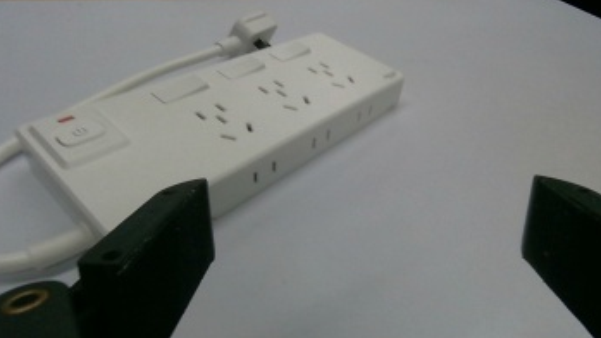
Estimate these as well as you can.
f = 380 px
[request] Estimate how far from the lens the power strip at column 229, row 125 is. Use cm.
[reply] 19.5 centimetres
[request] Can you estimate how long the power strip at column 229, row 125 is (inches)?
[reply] 8.3 inches
